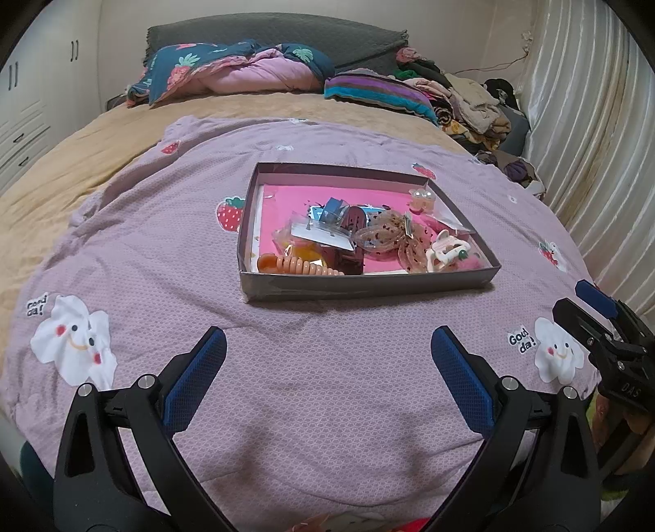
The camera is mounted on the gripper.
Depth comparison of the surface at (231, 154) and the surface at (440, 429): the farther is the surface at (231, 154).
The camera sees the surface at (181, 374) at a depth of 7.1 cm.
The depth of the surface at (157, 123) is 64.1 cm.
The surface at (310, 414) lies at roughly 16.3 cm from the camera.
The extra depth of the surface at (514, 176) over the surface at (295, 276) is 103.7 cm.
The Euclidean distance from the surface at (514, 176) to the surface at (181, 374) measures 183.0 cm.
